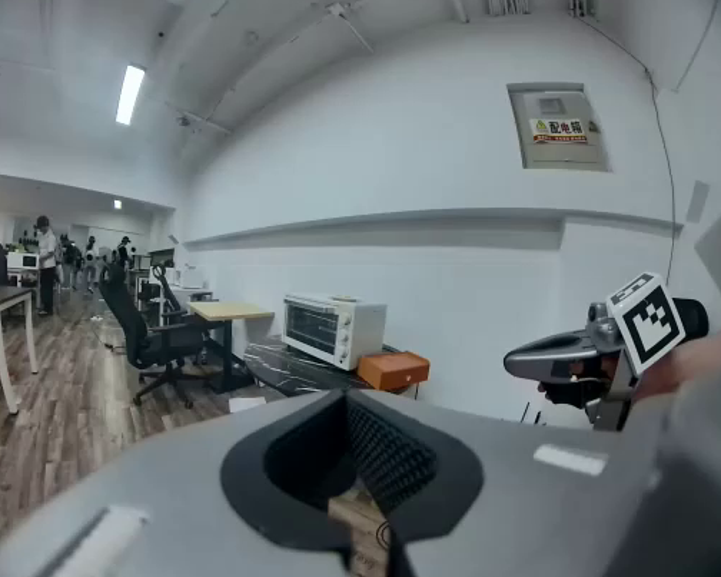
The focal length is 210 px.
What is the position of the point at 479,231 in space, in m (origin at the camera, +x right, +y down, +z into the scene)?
(0.650, -0.308, 1.080)

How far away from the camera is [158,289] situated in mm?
2564

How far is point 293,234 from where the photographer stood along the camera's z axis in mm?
1794

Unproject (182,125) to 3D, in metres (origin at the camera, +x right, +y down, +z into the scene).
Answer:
(-2.302, -2.159, 1.878)

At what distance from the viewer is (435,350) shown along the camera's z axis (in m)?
1.170

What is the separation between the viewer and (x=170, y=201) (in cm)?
297.1

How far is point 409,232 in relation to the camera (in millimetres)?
1280

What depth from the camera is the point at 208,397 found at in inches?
56.68

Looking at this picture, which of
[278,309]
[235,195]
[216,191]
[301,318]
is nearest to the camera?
[301,318]

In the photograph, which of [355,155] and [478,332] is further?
[355,155]

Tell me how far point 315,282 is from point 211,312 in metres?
0.869

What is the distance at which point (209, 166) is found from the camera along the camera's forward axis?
2.778 metres

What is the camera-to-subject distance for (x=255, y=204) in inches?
75.93

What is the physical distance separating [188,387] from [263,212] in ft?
5.732

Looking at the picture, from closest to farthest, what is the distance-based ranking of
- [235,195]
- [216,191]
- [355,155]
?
[355,155] → [235,195] → [216,191]

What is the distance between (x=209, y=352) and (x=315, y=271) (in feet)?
6.151

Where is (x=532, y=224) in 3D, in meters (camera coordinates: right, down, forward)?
(0.897, -0.329, 0.942)

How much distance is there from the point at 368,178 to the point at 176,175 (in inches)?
160.33

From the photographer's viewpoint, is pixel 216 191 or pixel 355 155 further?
pixel 216 191

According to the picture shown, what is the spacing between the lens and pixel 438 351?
1.164 m

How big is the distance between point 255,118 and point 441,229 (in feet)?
9.110

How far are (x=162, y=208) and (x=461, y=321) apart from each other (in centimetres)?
507.1

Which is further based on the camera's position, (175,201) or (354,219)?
(175,201)
